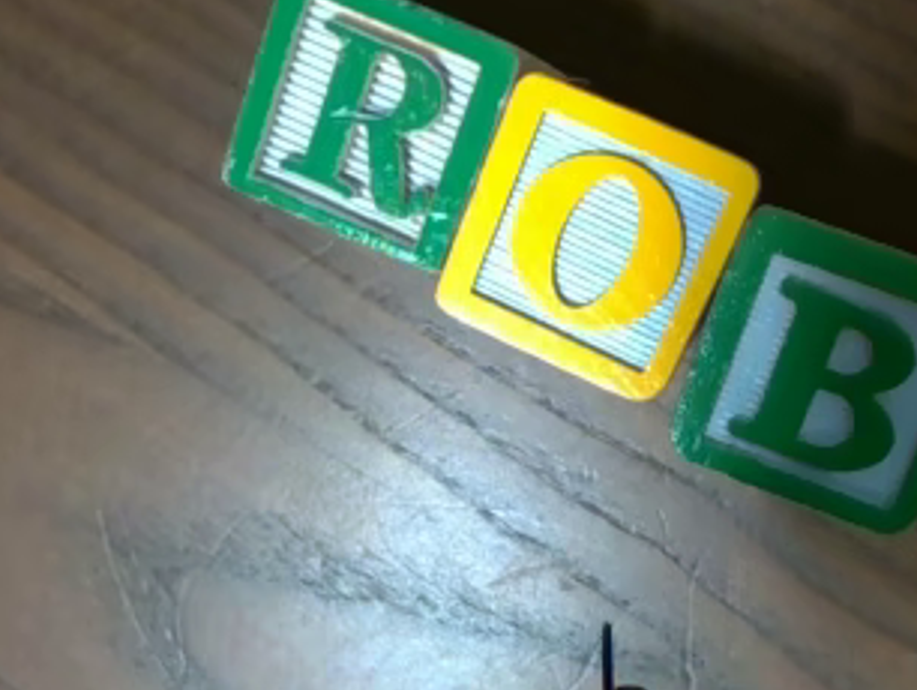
### Tell me the width of the yellow cube located at x=609, y=205 in the real world.
a: 18 mm b: 29 mm
b

### How far off is the yellow cube located at x=609, y=205 from whoever took this picture?
a: 50 mm b: 240 mm c: 527 mm d: 109 mm
d

### From this vantage point, how far off is the green cube located at x=855, y=334?
a: 35 mm b: 20 mm c: 106 mm d: 61 mm
c

